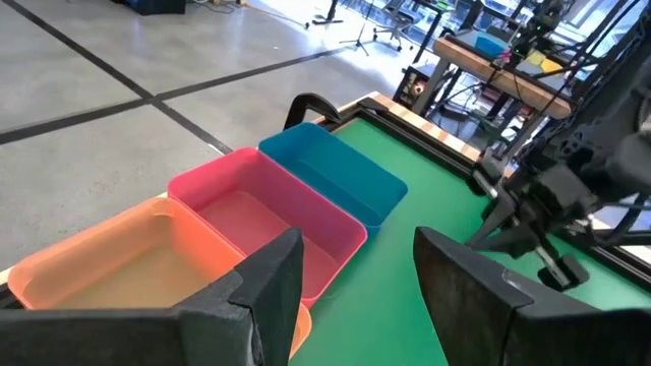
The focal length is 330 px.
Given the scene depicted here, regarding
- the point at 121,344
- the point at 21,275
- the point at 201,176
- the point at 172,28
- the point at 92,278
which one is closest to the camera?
the point at 121,344

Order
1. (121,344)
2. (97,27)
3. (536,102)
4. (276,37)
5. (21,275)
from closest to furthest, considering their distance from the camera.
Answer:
(121,344), (21,275), (536,102), (97,27), (276,37)

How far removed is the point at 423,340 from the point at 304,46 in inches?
131.48

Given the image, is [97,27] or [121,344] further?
[97,27]

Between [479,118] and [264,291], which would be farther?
[479,118]

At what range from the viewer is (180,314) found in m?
0.037

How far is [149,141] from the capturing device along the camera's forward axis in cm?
151.4

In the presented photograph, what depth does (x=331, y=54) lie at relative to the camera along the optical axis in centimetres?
345.5

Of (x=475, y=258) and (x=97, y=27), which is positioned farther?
(x=97, y=27)

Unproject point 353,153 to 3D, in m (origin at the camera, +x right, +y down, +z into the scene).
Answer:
(0.037, -0.050, 0.485)

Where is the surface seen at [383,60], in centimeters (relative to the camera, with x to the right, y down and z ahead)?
(66.1, -149.4, 388.8)

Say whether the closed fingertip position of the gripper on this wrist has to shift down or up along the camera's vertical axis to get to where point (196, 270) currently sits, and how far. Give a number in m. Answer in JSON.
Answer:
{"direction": "down", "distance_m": 0.064}

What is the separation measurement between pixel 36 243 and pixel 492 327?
1.325 meters

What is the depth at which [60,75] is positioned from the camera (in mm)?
1636

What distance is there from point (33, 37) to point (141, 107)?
793mm

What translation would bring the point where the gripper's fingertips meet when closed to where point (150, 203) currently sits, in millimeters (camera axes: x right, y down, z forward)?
(-169, -4, 182)

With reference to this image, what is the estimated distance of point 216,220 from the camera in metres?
0.385

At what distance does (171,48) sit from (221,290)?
2.679 meters

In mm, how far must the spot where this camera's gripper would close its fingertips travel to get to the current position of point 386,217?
358

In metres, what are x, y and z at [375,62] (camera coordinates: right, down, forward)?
(0.539, -1.404, 3.714)

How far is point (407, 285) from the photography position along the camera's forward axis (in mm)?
419

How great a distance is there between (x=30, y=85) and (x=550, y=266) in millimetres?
2054

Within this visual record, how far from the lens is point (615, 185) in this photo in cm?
36.5

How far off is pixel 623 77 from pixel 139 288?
0.673m

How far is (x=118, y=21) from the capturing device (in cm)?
232.7

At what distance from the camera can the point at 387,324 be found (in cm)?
36.7

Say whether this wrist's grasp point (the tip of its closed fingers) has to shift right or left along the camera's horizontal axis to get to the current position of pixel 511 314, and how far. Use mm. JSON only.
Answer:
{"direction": "right", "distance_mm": 23}
